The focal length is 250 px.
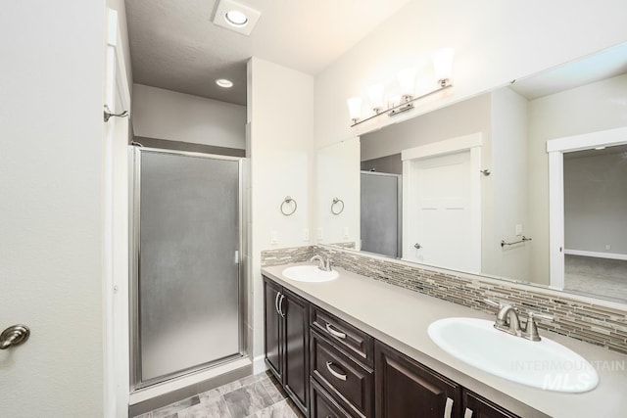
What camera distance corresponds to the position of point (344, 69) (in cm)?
217

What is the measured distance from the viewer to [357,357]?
121cm

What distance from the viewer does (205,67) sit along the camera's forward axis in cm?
233

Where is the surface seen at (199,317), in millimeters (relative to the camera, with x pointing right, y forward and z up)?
(-946, 2066, -901)

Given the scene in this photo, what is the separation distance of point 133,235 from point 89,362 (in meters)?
1.08

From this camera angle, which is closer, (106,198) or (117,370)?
(106,198)

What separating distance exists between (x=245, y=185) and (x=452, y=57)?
69.3 inches

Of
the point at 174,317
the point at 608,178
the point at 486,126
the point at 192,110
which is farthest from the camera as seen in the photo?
the point at 192,110

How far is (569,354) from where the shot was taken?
86 centimetres

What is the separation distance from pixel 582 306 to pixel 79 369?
1903 millimetres

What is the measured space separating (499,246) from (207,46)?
2.47 m

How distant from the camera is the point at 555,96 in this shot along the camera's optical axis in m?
1.09

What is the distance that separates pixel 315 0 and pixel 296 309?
2.01 m

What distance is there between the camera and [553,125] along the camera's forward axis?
1.11 metres

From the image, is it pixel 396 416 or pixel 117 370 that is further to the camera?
pixel 117 370

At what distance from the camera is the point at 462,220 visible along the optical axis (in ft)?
4.72

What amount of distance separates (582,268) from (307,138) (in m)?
2.10

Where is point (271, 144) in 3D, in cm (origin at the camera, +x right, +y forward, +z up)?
(-38, 227, 59)

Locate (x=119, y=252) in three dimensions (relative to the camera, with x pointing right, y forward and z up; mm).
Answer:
(-1338, 1716, -297)

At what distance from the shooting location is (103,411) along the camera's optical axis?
0.93 meters

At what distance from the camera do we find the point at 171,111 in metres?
2.81

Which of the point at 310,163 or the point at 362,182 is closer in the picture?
the point at 362,182

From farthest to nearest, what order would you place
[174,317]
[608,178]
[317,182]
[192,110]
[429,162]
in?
[192,110], [317,182], [174,317], [429,162], [608,178]
